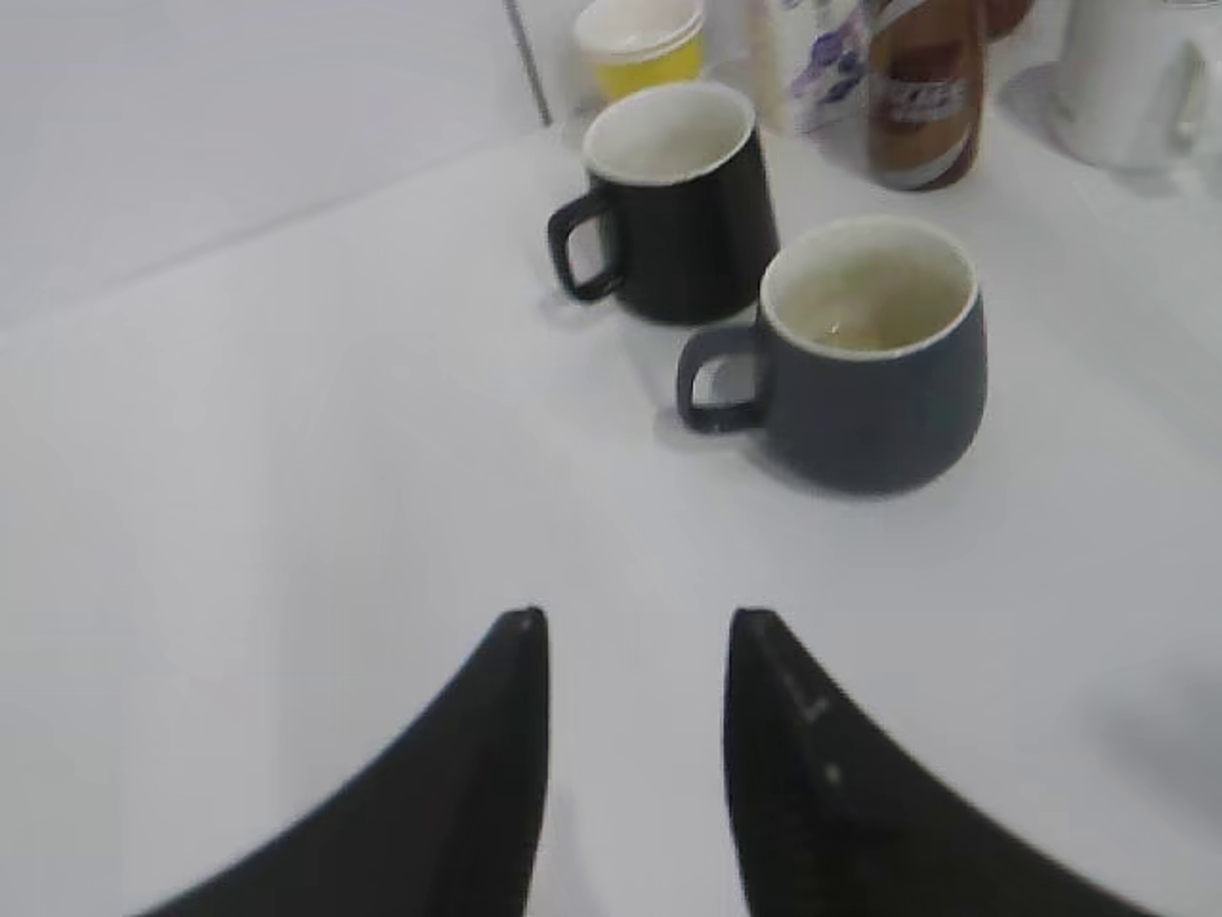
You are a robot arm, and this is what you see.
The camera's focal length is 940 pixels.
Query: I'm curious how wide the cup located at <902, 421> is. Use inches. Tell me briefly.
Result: The cup located at <902, 421> has a width of 3.7 in.
